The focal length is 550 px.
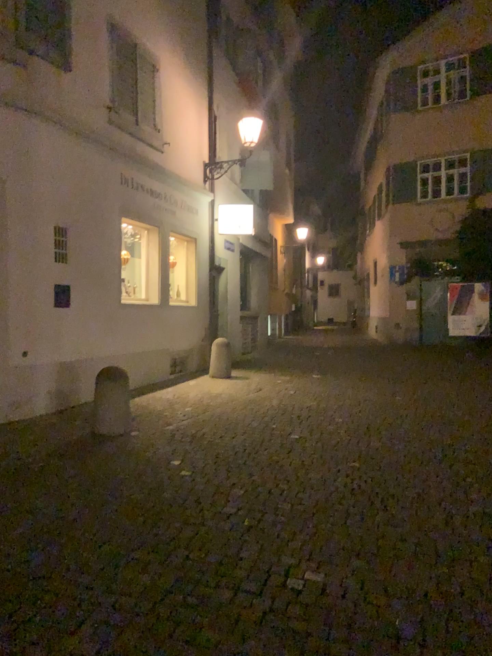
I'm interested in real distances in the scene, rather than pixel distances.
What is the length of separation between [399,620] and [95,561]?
5.36 ft

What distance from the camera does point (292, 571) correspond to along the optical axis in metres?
2.97

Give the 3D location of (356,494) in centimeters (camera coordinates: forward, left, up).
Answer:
(412, -84, -131)

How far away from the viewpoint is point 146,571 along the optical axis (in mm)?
2943

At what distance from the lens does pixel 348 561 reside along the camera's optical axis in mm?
3105

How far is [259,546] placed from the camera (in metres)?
3.27

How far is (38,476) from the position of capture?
4258mm

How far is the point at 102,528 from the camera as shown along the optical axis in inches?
136

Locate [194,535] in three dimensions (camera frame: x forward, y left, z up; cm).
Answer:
(338, 31, -133)

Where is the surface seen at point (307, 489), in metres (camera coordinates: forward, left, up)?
(4.22, -0.48, -1.31)

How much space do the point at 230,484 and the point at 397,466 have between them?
1.52 meters

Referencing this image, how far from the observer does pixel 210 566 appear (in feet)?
9.87

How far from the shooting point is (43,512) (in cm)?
364

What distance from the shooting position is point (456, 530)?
139 inches
